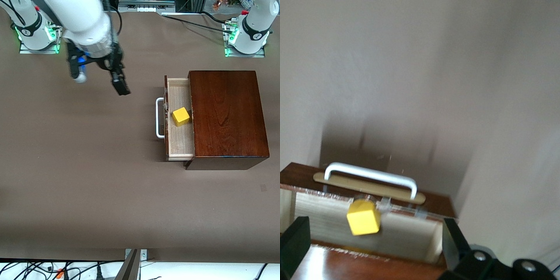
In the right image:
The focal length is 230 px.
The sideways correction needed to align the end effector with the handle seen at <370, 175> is 29 mm left.
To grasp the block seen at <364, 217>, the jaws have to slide left.
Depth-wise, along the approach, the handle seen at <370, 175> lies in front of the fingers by 241 mm.
